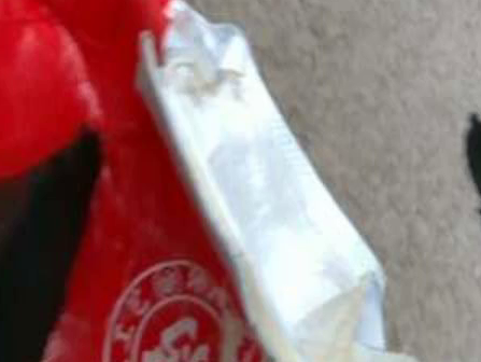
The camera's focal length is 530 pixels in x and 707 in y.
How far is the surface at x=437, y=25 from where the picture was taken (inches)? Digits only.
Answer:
8.4
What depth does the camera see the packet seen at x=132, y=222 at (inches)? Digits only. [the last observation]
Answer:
4.7
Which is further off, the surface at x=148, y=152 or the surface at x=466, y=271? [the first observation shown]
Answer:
surface at x=466, y=271
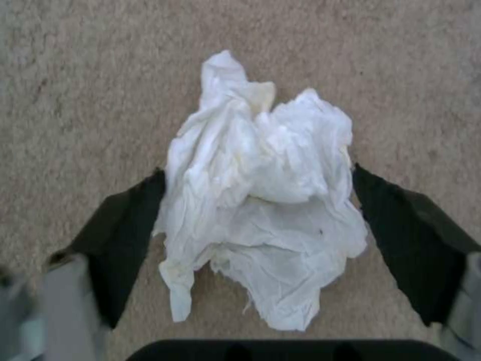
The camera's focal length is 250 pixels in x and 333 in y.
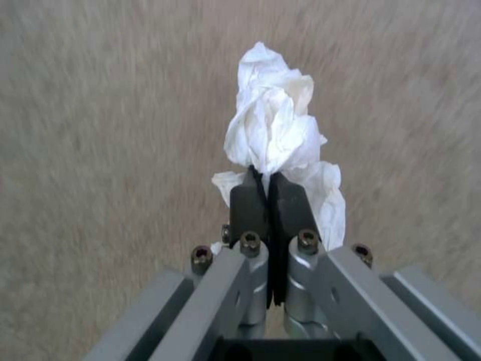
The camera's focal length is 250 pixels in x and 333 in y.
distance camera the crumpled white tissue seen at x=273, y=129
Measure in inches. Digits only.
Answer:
5.2
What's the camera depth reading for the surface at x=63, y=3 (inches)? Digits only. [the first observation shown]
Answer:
4.4
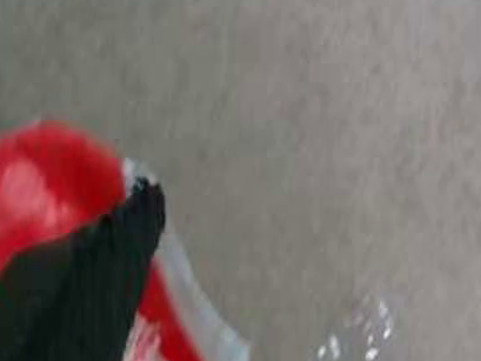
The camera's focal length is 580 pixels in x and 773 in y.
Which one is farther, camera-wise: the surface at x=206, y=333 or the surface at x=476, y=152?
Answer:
surface at x=476, y=152
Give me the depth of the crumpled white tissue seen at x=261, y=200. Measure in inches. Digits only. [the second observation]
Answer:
5.0
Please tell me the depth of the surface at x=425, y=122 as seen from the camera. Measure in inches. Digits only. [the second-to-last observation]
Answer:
7.2
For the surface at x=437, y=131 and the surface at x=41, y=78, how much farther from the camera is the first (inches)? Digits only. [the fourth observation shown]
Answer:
5.2
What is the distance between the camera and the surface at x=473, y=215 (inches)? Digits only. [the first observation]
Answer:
8.1
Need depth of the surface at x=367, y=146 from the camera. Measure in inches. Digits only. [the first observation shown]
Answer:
7.0
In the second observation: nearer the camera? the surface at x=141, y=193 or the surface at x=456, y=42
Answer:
surface at x=141, y=193
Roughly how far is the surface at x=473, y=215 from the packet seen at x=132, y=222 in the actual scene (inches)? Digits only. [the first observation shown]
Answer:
5.7
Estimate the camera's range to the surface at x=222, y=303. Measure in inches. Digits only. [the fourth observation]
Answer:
12.6
